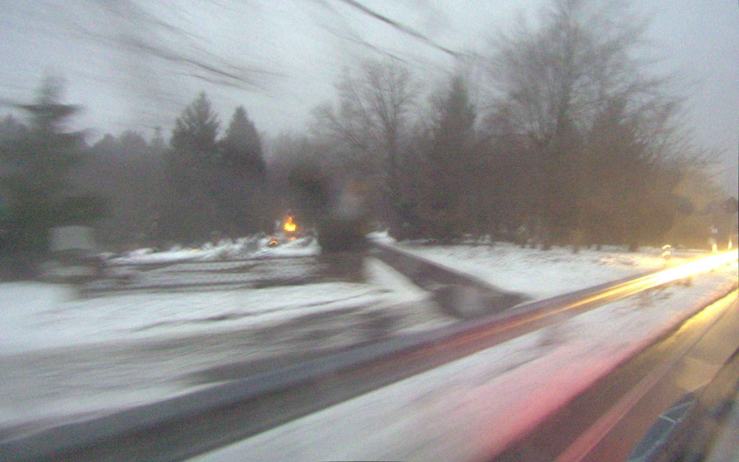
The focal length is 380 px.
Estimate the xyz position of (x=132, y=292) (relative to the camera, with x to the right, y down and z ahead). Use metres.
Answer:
(-6.57, 1.80, 10.82)

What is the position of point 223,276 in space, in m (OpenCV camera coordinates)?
(-5.13, 1.74, 13.86)

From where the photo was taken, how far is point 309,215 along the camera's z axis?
73132 mm

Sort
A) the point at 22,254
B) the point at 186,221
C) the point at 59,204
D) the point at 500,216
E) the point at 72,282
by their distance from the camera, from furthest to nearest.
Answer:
the point at 186,221 → the point at 500,216 → the point at 59,204 → the point at 22,254 → the point at 72,282

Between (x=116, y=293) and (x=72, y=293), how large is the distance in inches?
41.6

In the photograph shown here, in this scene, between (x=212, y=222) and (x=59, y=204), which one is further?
(x=212, y=222)

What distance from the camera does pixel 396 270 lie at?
50.6ft

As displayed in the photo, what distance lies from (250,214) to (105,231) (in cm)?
3376

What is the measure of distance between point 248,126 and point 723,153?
29632mm

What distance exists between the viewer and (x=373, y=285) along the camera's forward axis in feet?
40.4

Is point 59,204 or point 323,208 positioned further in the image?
point 323,208

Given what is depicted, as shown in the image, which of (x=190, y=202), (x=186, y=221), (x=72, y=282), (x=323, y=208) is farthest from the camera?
(x=323, y=208)

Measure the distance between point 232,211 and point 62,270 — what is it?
68167 mm

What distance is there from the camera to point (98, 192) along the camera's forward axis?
17.6 m

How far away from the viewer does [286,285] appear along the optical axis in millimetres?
11634

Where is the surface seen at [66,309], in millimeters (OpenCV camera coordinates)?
(-7869, 2096, 10085)

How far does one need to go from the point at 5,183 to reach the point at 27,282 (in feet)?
14.6

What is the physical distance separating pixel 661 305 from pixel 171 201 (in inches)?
2135

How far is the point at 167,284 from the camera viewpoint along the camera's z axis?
10974 mm

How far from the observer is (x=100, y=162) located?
4.97 m

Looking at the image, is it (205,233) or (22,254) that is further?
(205,233)

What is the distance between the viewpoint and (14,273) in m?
13.8

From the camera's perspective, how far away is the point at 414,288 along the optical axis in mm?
11996
